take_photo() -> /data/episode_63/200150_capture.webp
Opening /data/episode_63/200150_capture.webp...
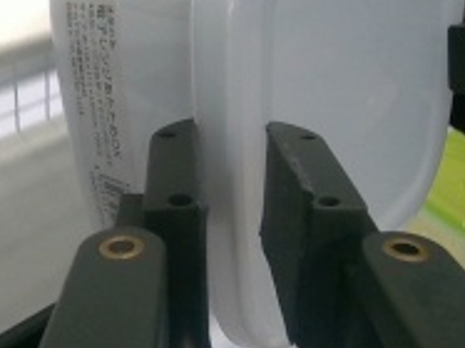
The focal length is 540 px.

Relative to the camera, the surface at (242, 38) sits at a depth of 109 millimeters.
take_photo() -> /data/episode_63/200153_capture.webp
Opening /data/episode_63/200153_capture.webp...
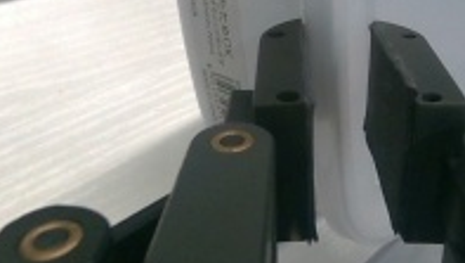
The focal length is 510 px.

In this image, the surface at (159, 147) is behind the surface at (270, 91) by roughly 344 millimeters.
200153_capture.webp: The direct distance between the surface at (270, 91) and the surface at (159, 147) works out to 351 millimeters.
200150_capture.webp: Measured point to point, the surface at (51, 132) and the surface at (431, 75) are 282 millimeters apart.
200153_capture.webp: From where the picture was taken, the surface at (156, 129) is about 444 millimeters away.
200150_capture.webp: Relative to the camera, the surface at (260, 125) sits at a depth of 118 millimeters.
